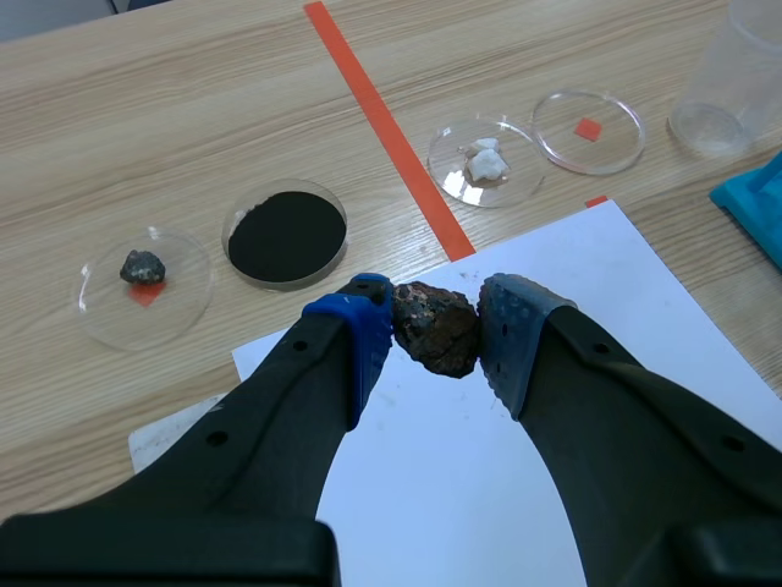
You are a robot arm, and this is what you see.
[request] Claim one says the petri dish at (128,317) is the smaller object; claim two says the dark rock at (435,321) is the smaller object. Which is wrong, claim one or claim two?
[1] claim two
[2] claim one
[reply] 2
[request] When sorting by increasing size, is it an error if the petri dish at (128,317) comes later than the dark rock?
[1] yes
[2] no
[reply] 2
